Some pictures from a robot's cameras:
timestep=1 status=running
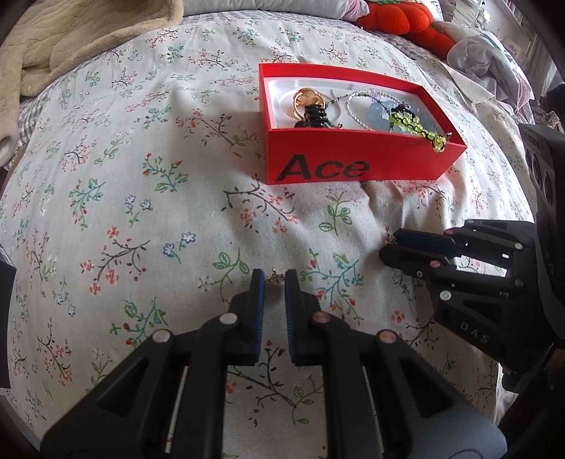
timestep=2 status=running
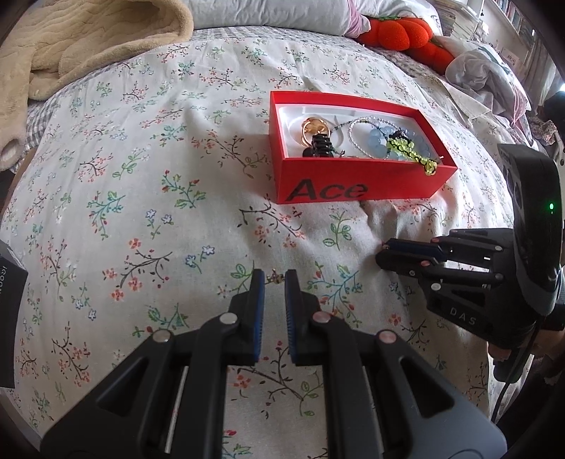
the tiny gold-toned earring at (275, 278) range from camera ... 15 cm
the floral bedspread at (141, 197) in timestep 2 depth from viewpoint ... 17 cm
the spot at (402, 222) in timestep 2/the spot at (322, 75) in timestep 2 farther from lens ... The spot at (322, 75) in timestep 2
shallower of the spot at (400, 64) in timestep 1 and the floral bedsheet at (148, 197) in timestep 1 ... The floral bedsheet at (148, 197) in timestep 1
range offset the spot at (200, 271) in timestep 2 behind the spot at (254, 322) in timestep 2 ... 7 cm
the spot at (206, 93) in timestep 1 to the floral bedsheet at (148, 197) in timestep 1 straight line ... 15 cm
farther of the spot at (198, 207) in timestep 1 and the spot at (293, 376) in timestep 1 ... The spot at (198, 207) in timestep 1
